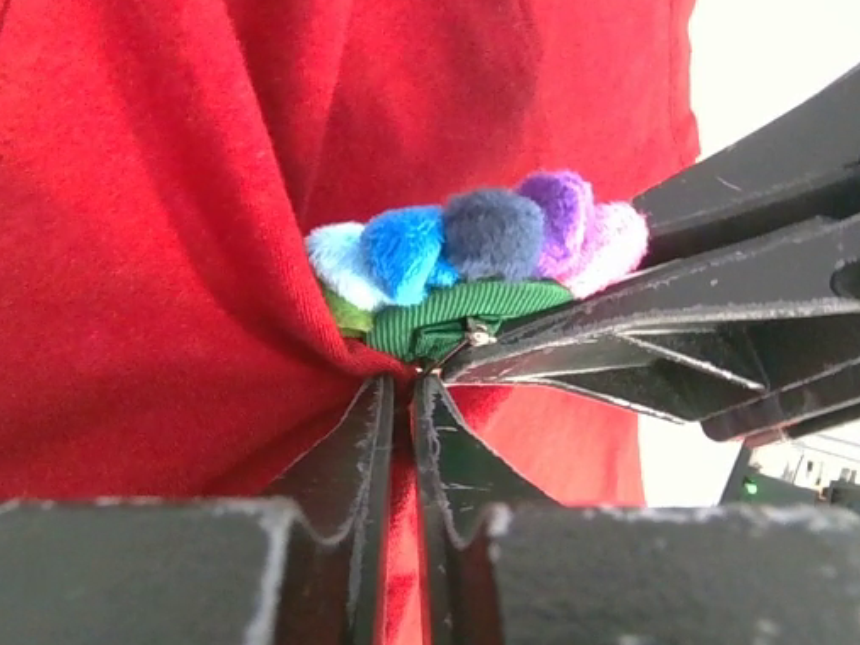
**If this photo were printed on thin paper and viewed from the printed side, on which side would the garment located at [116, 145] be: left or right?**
Left.

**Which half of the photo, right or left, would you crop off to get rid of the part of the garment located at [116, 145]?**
Left.

